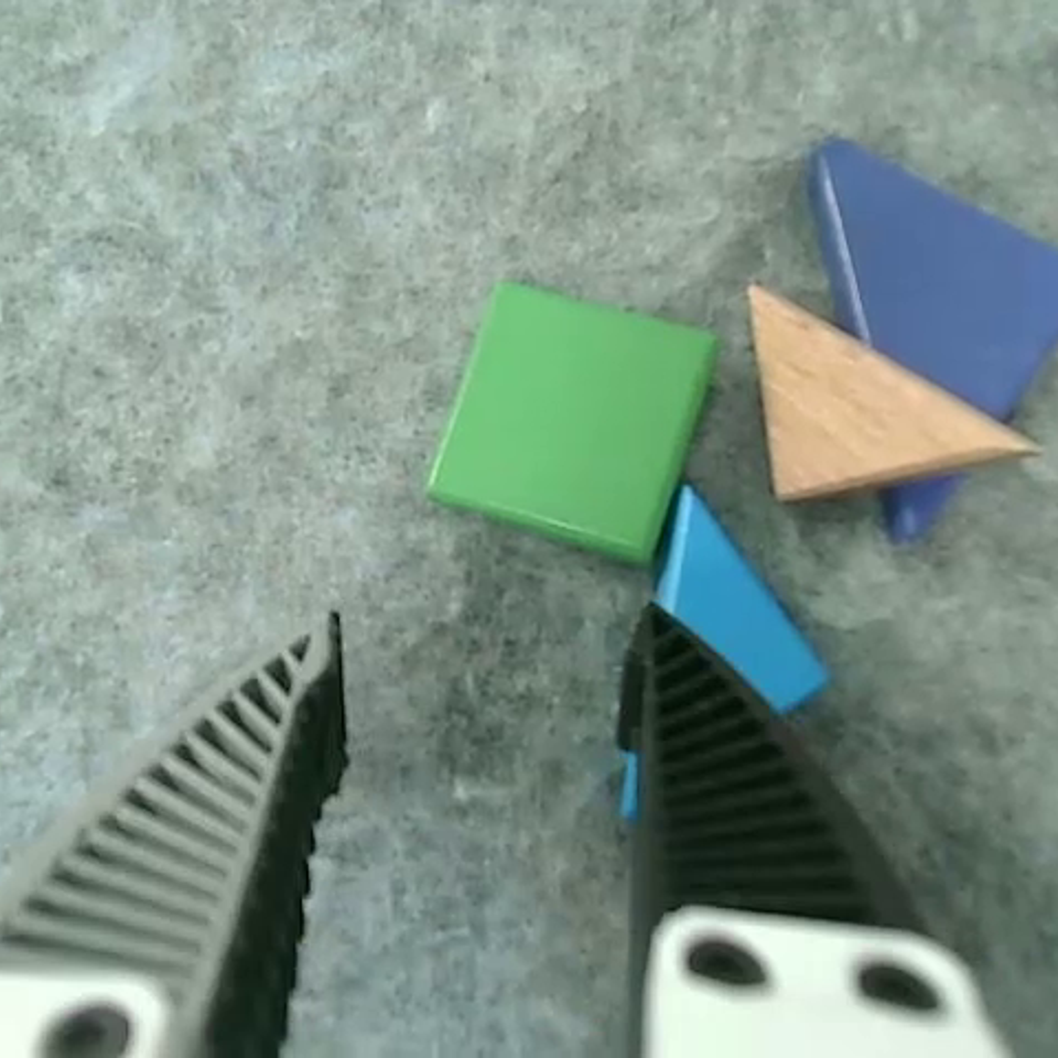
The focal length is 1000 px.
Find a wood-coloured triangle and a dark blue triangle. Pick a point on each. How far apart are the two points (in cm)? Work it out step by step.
Wood-coloured triangle: at (851, 406), depth ~ 12.7 cm
Dark blue triangle: at (948, 274), depth ~ 13.6 cm
Offset across the image ~ 2.5 cm
Depth offset = 13.6 - 12.7 = 0.9 cm
Distance = sqrt(offset across the image**2 + depth offset**2) = sqrt(2.5**2 + 0.9**2) = 2.7 cm
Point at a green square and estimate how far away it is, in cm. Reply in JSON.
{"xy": [574, 422], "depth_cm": 13.6}
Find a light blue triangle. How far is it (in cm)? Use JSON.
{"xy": [737, 620], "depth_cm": 12.7}
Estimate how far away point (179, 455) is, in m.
0.148
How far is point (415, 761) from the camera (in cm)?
13.7
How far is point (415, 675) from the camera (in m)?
0.139
